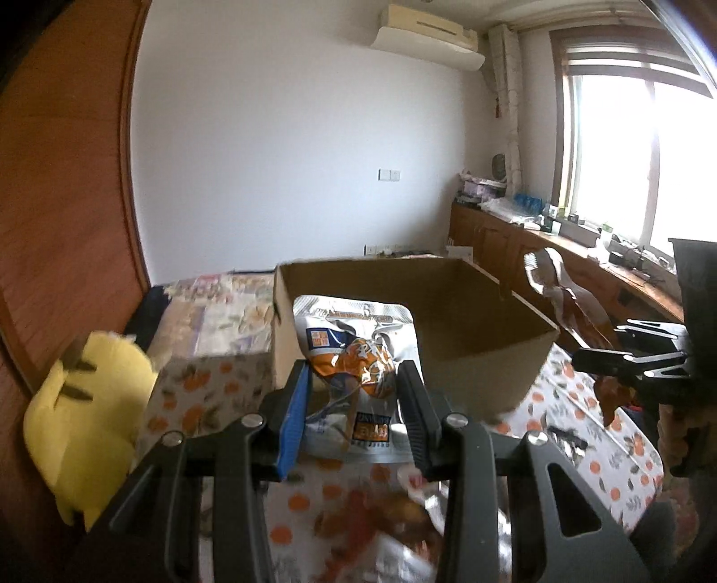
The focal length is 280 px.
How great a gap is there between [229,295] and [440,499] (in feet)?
3.426

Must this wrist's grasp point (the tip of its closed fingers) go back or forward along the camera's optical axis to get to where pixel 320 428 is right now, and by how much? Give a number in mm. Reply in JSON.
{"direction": "back", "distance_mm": 29}

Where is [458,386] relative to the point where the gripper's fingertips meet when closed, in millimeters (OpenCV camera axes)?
(91, 44, 93)

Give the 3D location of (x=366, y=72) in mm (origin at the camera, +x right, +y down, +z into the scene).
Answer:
(77, -1598, 1478)

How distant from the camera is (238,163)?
1.580 meters

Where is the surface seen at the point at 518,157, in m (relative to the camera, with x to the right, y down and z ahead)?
(1.235, -1.068, 1.629)

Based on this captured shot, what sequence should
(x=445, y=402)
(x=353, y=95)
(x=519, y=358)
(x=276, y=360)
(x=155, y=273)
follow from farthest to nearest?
1. (x=155, y=273)
2. (x=353, y=95)
3. (x=519, y=358)
4. (x=276, y=360)
5. (x=445, y=402)

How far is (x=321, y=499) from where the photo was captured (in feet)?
0.668

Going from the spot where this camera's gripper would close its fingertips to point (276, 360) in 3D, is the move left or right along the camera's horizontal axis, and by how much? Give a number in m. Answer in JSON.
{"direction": "left", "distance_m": 0.060}

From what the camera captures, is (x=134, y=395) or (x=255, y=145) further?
(x=255, y=145)

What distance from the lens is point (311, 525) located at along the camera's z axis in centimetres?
17.8

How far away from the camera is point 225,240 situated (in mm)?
1802

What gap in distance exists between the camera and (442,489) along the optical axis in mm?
185

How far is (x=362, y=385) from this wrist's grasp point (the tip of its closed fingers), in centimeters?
2.6

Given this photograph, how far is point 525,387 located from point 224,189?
1.949 m

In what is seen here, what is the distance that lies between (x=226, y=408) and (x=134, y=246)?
2.921ft

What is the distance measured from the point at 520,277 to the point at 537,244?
0.867 feet

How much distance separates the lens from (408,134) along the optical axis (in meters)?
1.786

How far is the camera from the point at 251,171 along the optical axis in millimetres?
1635

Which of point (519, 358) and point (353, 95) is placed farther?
point (353, 95)

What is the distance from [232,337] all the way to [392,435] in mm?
815

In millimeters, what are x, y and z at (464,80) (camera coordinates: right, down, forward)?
(902, -1806, 1621)

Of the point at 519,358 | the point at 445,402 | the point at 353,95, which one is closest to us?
the point at 445,402

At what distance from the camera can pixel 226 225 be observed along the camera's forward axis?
69.12 inches

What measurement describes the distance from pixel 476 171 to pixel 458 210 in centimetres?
42.6

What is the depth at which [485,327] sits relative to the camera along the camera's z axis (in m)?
0.386
